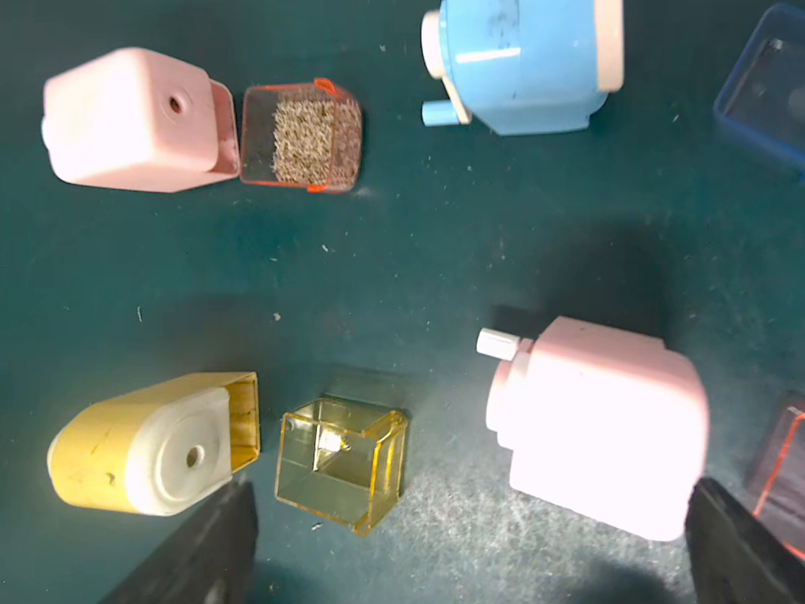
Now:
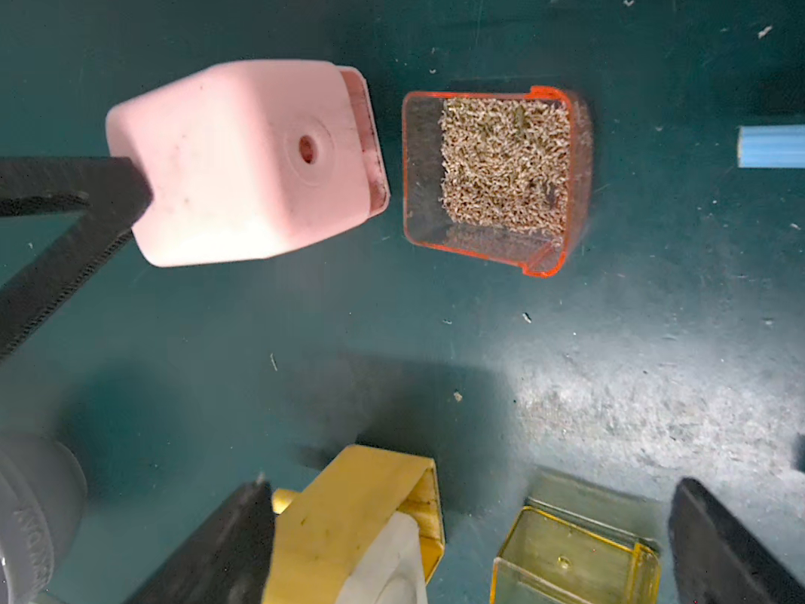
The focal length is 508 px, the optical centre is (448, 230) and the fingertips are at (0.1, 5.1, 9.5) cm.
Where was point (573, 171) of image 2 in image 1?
[350, 140]
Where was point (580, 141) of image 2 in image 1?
[354, 123]
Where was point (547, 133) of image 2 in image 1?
[336, 119]
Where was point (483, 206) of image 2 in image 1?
[298, 168]
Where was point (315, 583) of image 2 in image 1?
[133, 409]
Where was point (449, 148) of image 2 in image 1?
[278, 132]
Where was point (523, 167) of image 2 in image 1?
[321, 140]
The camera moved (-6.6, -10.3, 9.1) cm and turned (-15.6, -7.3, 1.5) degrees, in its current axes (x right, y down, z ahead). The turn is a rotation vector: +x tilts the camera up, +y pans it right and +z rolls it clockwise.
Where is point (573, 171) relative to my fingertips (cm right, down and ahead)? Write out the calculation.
Same point in image 1: (350, 140)
Lens distortion: small
Corrected for the turn = (350, 140) rotated by (15.6, 7.3, -1.5) degrees = (406, -9)
Parallax in y = -9 - 171 = -180 px
Pixels from centre = -9 - 230 = -239 px
Depth = (focal length · move down - pixels from centre · move ahead) / parallax = (508 · (-10.3) - (-239) · 9.1) / (-180) = (-5232.4 - (-2174.9)) / (-180) = -3057.5 / (-180) = 17.0 cm
Right of the camera ≈ 4.2 cm
Down from the camera ≈ -1.8 cm
From the fingertips = (right, down, depth) - fingertips = (4.2, -1.8, 17.0) - (0.1, 5.1, 9.5) = (4.1, -6.9, 7.5) cm
Would closing now pinch that exact spot? no
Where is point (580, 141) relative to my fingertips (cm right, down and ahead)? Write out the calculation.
Same point in image 1: (354, 123)
Lens distortion: small
Corrected for the turn = (354, 123) rotated by (15.6, 7.3, -1.5) degrees = (409, -29)
Parallax in x = 409 - 580 = -171 px
Pixels from centre = 409 - 448 = -39 px
Depth = (focal length · move right - pixels from centre · move ahead) / parallax = (508 · (-6.6) - (-39) · 9.1) / (-171) = (-3352.8 - (-354.9)) / (-171) = -2997.9 / (-171) = 17.5 cm
Right of the camera ≈ 4.6 cm
Down from the camera ≈ -2.8 cm
From the fingertips = (right, down, depth) - fingertips = (4.6, -2.8, 17.5) - (0.1, 5.1, 9.5) = (4.5, -7.9, 8.0) cm
Would closing now pinch that exact spot? no
